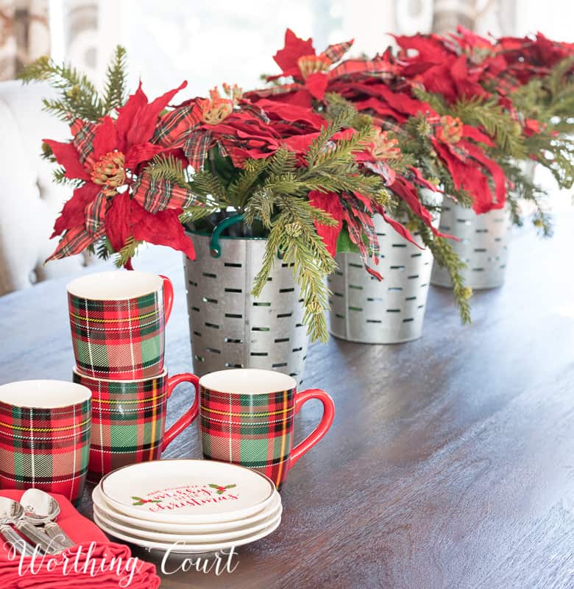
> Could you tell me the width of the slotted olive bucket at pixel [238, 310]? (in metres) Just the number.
0.13
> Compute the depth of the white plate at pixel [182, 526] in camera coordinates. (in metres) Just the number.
1.10
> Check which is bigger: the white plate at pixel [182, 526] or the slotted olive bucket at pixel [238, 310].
slotted olive bucket
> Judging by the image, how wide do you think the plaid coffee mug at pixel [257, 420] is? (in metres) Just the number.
0.12
